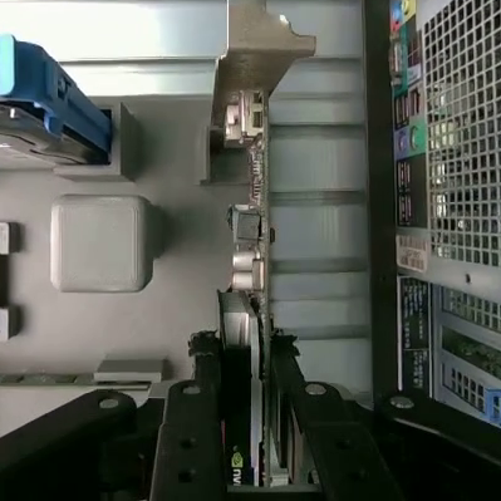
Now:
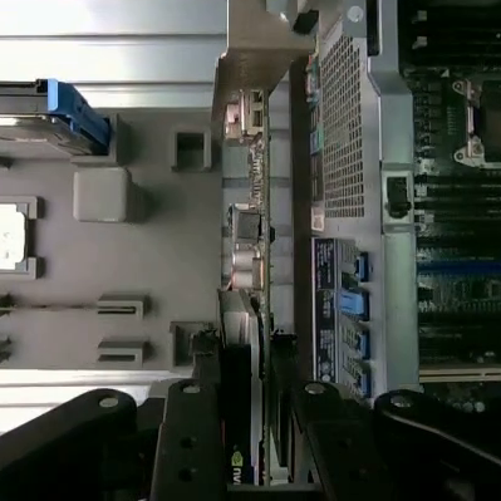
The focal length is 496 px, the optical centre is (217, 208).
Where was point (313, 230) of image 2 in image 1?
[401, 267]
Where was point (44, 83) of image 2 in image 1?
out of view
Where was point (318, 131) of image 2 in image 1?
[414, 126]
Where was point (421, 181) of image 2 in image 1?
out of view
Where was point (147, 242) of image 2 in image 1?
[165, 284]
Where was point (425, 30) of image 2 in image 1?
out of view
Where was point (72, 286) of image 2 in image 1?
[61, 346]
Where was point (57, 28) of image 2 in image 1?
out of view
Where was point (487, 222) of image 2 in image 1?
out of view
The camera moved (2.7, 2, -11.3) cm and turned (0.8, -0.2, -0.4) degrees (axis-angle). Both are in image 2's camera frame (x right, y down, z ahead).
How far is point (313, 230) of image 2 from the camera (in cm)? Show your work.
Match in image 1: (401, 267)
Lens distortion: small
Without the rotation = (401, 267) rotated by (-0.8, 0.2, 0.4) degrees = (403, 275)
Disparity in x = 403 - 313 = 90 px
Pixels from centre = 403 - 217 = 186 px
Depth = (focal length × move right - pixels from centre × move ahead) / disparity = (496 × 2.7 - 186 × (-11.3)) / 90 = (1339.2 - (-2101.8)) / 90 = 3441 / 90 = 38.2 cm
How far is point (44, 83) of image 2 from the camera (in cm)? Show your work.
Match in image 1: out of view, so can't triangulate
Depth ≈ 24.9 cm
